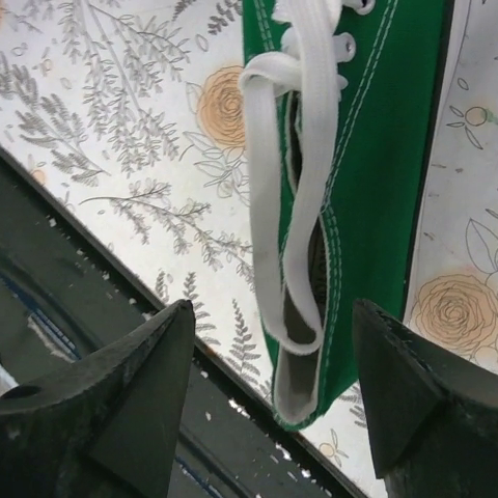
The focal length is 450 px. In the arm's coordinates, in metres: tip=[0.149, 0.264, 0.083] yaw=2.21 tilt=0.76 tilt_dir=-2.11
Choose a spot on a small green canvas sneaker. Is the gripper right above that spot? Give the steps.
Small green canvas sneaker: at (351, 38)
Going straight down, the gripper lands at: (273, 307)
Error right in the picture ≈ 0.018 m
Error up in the picture ≈ 0.090 m
Picture right, in the arm's axes = (cos(yaw), sin(yaw)) = (cos(2.21), sin(2.21)) = (-0.597, 0.803)
Picture up, in the arm's axes = (-sin(yaw), cos(yaw)) = (-0.803, -0.597)
Move = error right × picture right + error up × picture up = 0.018 × (-0.597, 0.803) + 0.090 × (-0.803, -0.597) = (-0.083, -0.039) m
Goal = tip + move = (0.149, 0.264) + (-0.083, -0.039) = (0.066, 0.225) m
Distance to move = √((-0.083)² + (-0.039)²) = 0.092 m
Lined up (within 0.02 m)? 0.092 ≥ 0.02, so no
